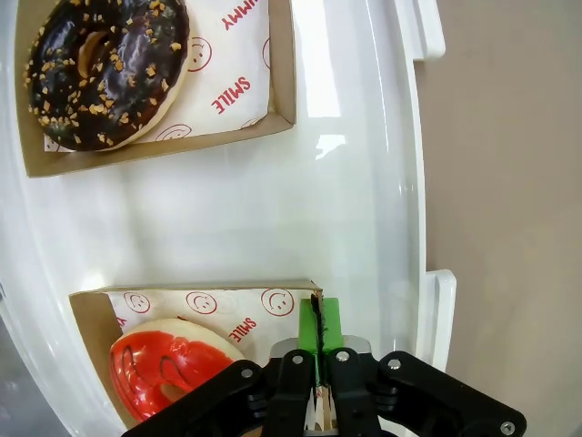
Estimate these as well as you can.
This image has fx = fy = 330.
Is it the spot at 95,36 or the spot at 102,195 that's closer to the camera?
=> The spot at 95,36
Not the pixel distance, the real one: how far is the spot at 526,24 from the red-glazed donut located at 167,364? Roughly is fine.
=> Approx. 28 cm
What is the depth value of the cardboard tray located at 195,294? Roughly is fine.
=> Approx. 17 cm
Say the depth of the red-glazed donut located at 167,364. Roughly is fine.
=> Approx. 15 cm
